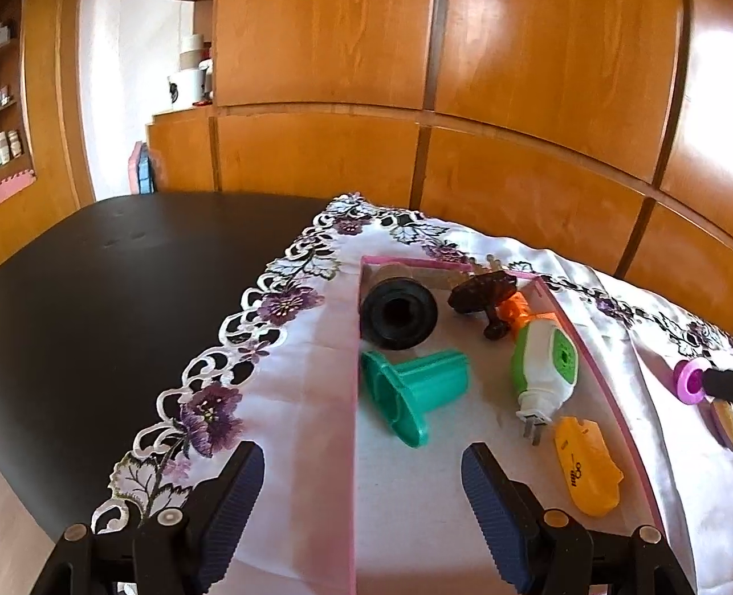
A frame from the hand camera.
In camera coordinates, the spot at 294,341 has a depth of 27.9 centimeters.
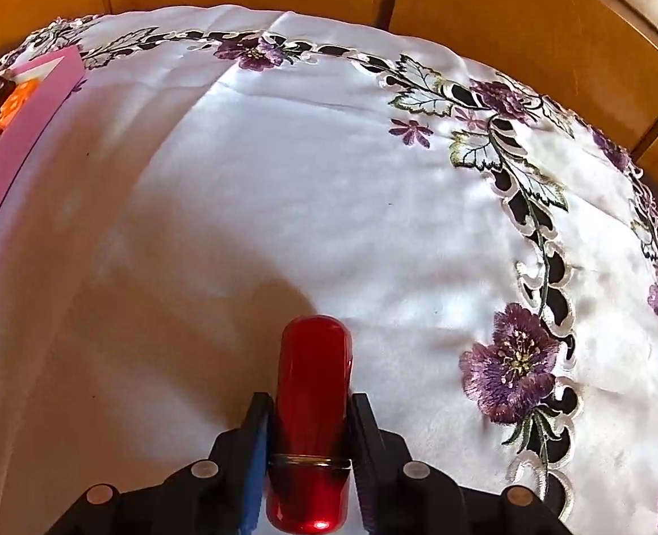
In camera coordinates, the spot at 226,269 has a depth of 14.2 centimeters.
